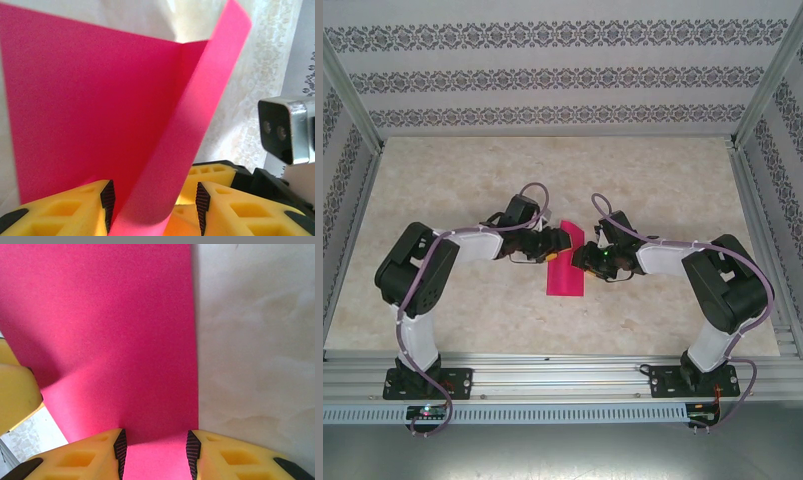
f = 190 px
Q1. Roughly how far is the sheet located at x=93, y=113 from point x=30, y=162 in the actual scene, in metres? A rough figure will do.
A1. 0.03m

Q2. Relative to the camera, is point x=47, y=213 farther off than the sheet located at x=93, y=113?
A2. no

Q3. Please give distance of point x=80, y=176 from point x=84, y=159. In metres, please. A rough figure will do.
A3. 0.01m

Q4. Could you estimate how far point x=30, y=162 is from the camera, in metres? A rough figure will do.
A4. 0.08m

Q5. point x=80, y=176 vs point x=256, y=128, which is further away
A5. point x=256, y=128

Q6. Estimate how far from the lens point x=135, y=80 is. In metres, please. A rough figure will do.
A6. 0.11m

